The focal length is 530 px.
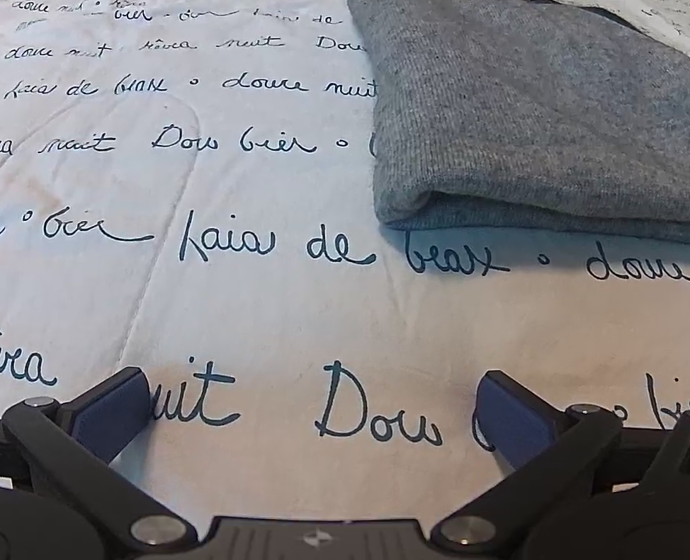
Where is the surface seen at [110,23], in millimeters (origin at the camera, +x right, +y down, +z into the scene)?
(-196, -215, 373)

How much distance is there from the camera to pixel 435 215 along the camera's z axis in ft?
0.623

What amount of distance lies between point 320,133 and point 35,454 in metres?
0.203

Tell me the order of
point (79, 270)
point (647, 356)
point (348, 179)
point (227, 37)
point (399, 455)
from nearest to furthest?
point (399, 455)
point (647, 356)
point (79, 270)
point (348, 179)
point (227, 37)

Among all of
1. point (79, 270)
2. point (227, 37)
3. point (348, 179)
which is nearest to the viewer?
point (79, 270)

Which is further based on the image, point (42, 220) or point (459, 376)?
point (42, 220)

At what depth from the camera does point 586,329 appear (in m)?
0.166

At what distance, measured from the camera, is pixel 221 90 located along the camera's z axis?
0.279 metres

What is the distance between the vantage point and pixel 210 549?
5.6cm

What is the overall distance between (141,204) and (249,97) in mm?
101

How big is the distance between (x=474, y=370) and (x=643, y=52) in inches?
8.44

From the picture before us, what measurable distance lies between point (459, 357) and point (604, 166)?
0.092 meters

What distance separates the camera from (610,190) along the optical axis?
0.575 ft

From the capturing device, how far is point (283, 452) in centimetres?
13.6

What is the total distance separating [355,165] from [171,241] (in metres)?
0.087

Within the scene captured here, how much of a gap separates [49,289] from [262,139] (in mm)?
122

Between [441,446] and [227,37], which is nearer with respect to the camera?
[441,446]

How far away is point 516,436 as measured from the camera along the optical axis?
0.392ft

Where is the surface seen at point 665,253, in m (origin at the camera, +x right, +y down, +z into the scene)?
(0.136, -0.009, 0.193)

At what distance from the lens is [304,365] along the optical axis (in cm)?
15.6

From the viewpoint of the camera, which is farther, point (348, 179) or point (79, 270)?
point (348, 179)

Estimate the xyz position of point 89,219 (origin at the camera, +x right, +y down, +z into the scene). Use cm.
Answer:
(-10.5, -2.4, 19.8)

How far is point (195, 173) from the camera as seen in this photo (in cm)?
22.1
